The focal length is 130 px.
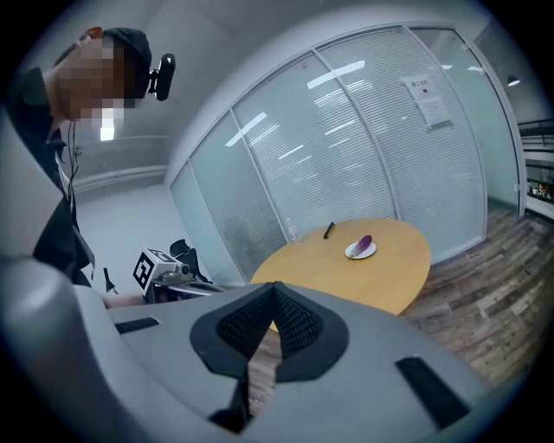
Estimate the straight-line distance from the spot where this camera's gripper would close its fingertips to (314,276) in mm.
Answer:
549

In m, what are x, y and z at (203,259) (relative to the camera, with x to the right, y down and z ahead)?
(-1.488, 0.802, 2.408)

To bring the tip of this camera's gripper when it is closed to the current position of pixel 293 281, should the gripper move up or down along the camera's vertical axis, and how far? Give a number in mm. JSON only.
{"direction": "down", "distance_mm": 251}

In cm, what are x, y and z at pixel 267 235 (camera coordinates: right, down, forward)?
(-10.7, 18.9, 153.1)

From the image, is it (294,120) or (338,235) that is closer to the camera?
(338,235)

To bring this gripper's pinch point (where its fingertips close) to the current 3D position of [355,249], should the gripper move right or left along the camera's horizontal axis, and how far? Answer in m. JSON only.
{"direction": "right", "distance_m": 0.384}

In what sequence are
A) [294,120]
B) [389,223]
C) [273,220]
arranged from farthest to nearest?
[273,220]
[294,120]
[389,223]

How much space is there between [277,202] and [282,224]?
9.43 inches

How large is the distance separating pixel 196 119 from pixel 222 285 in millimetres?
2971

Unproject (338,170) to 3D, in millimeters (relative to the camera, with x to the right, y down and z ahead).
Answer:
(526, -417, 1017)

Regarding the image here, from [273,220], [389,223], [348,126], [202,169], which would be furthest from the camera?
[202,169]

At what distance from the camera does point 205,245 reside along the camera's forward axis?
220.3 cm

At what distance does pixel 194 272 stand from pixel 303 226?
5.510 feet

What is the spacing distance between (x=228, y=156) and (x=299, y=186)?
93.5cm

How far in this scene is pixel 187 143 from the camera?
1653mm

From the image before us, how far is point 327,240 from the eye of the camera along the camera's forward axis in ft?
2.913

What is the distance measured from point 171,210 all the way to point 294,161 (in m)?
2.582

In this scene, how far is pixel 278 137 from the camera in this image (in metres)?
1.138

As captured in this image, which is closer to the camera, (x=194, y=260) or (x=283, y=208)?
(x=283, y=208)

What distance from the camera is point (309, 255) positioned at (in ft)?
2.608

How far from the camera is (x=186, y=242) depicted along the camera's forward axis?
2.339 meters

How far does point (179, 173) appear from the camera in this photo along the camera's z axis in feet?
6.450

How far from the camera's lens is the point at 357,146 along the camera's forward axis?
88.9cm

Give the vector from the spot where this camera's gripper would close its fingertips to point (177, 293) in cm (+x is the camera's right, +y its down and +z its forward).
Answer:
(-15.2, 6.6, 5.8)

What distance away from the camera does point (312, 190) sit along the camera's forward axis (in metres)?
1.169

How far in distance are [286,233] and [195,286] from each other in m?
1.240

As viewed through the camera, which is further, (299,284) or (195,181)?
(195,181)
